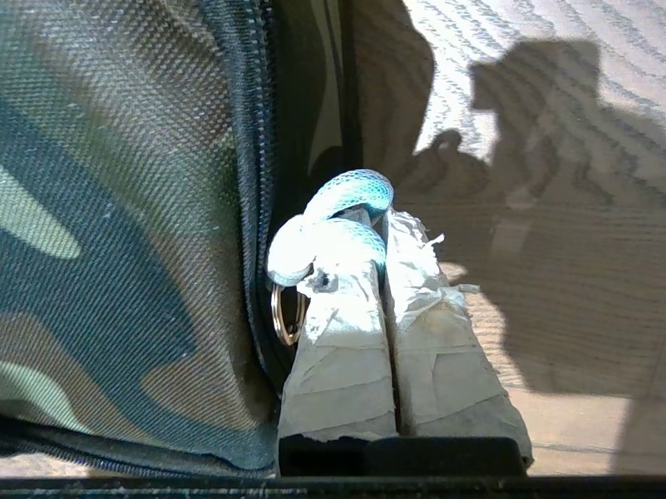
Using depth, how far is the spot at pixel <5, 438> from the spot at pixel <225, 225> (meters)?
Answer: They're about 0.184 meters apart.
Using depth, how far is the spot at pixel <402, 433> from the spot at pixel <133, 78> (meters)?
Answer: They're about 0.081 meters apart.
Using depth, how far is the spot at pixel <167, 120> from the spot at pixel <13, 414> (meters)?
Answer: They're about 0.181 meters apart.
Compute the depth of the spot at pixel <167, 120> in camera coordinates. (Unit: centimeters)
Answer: Roughly 8.7 centimeters from the viewpoint.
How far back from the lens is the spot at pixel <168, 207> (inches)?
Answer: Somewhere near 3.9 inches.
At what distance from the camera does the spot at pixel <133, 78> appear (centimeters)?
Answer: It's 8.3 centimeters away.
